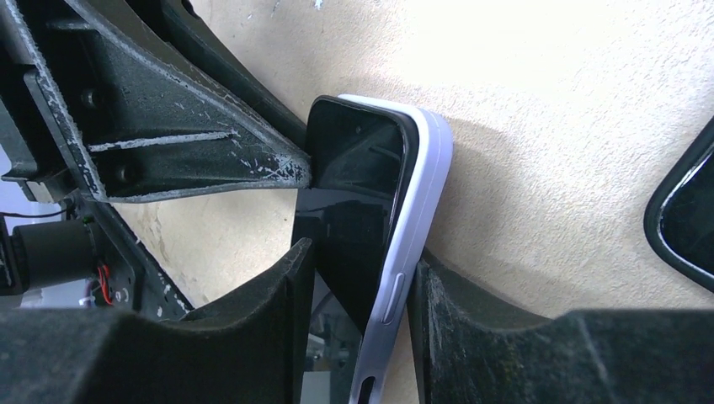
Q1. from the fingertips, is the phone case at (422, 194) under 3 cm away
Write 1 for yes and 0 for no.
A1. 0

